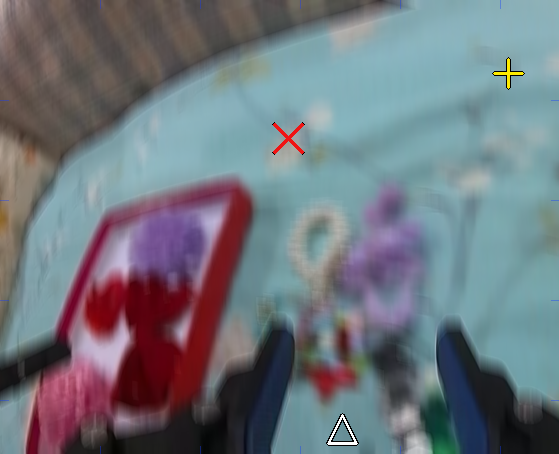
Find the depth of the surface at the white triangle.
About 7.7 inches from the camera.
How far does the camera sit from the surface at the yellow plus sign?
The camera is 9.5 inches from the surface at the yellow plus sign.
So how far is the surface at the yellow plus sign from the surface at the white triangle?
Close to 10.6 inches.
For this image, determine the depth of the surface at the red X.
Its depth is about 14.0 inches.
